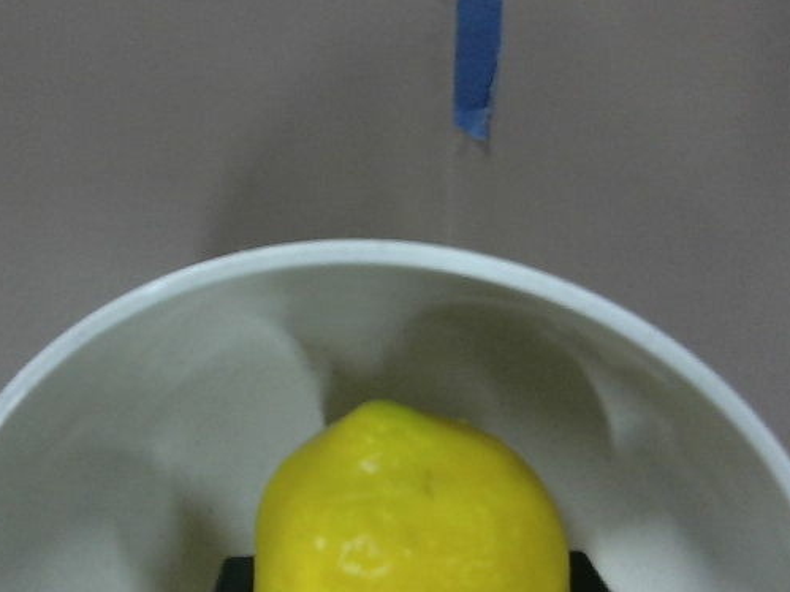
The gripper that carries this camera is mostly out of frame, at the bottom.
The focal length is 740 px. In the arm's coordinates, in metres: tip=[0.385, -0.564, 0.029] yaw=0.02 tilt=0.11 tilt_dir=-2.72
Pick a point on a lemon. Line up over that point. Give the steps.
Lemon: at (413, 572)
Going straight down, the gripper lands at: (402, 591)
Error right in the picture ≈ 0.003 m
Error up in the picture ≈ 0.021 m
Picture right, in the arm's axes = (cos(yaw), sin(yaw)) = (cos(0.02), sin(0.02)) = (1.000, 0.020)
Picture up, in the arm's axes = (-sin(yaw), cos(yaw)) = (-0.020, 1.000)
Move = error right × picture right + error up × picture up = 0.003 × (1.000, 0.020) + 0.021 × (-0.020, 1.000) = (0.003, 0.021) m
New position = tip + move = (0.385, -0.564) + (0.003, 0.021) = (0.388, -0.543) m
Distance to move = √(0.003² + 0.021²) = 0.021 m
Already lined up (within 0.02 m)? 0.021 ≥ 0.02, so no
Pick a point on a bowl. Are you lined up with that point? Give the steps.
Bowl: at (108, 480)
Going straight down, the gripper lands at: (402, 591)
Error right in the picture ≈ -0.063 m
Error up in the picture ≈ 0.025 m
Picture right, in the arm's axes = (cos(yaw), sin(yaw)) = (cos(0.02), sin(0.02)) = (1.000, 0.020)
Picture up, in the arm's axes = (-sin(yaw), cos(yaw)) = (-0.020, 1.000)
Move = error right × picture right + error up × picture up = -0.063 × (1.000, 0.020) + 0.025 × (-0.020, 1.000) = (-0.064, 0.024) m
New position = tip + move = (0.385, -0.564) + (-0.064, 0.024) = (0.321, -0.540) m
Distance to move = √((-0.064)² + 0.024²) = 0.068 m
Lined up (within 0.02 m)? 0.068 ≥ 0.02, so no
